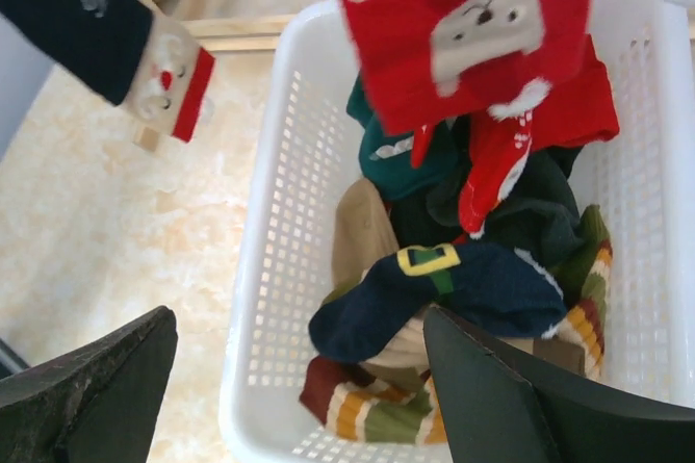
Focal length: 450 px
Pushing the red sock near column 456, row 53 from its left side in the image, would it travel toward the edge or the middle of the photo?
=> the edge
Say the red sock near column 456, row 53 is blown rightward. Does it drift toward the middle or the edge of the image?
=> the edge
